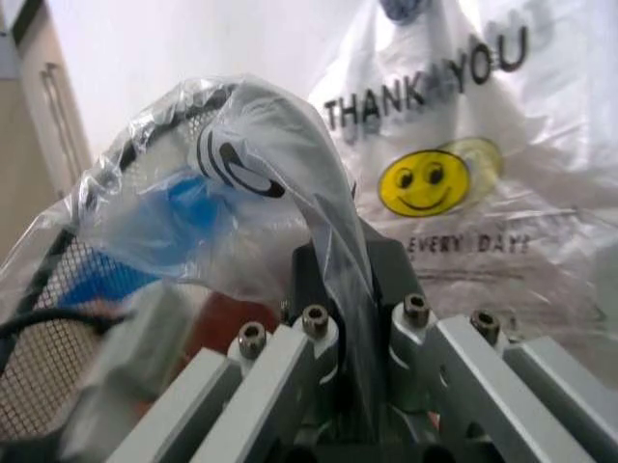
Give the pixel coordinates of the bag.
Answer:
(193, 203)

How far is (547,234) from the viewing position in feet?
0.922

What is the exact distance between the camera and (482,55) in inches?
12.13

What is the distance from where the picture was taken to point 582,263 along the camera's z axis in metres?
0.262

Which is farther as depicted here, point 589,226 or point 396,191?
point 396,191

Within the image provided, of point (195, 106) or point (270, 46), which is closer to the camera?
point (195, 106)

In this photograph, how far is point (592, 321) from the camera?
260mm

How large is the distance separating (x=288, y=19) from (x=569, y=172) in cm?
37.3

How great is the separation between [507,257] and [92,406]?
0.346m

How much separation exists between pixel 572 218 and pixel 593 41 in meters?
0.108

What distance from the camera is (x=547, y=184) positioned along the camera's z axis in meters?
0.277

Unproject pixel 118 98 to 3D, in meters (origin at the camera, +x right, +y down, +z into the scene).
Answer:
(-0.410, -0.220, 0.673)

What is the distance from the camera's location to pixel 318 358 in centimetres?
8.5

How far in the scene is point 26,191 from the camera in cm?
173.8

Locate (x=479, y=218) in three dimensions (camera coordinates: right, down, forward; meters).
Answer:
(0.184, -0.013, 0.333)

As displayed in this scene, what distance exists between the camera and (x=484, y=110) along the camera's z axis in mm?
317

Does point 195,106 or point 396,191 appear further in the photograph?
point 396,191

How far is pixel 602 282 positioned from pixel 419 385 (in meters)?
0.264
